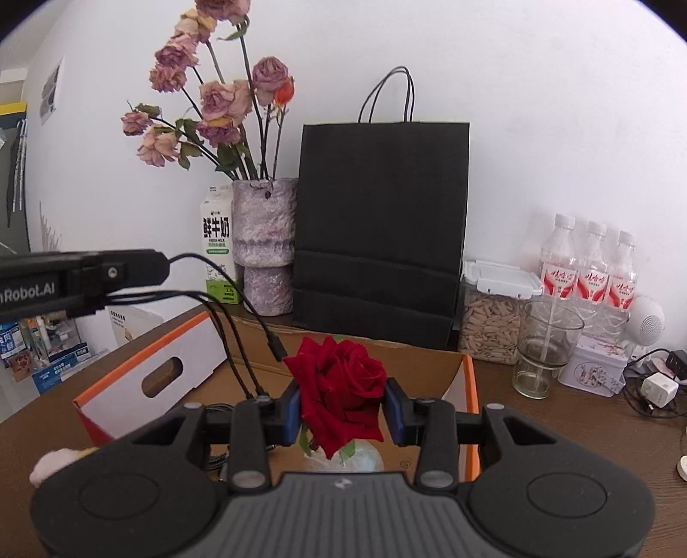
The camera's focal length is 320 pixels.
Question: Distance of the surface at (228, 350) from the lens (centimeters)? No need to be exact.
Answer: ~41 centimeters.

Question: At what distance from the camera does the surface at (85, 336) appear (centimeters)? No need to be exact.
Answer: ~127 centimeters.

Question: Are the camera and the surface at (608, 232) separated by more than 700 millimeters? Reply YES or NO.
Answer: NO.

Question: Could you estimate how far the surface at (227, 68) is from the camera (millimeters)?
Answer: ~520 millimeters.

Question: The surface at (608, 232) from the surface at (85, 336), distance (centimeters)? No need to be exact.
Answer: ~202 centimeters.

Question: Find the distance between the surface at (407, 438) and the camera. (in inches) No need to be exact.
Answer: ~4 inches.

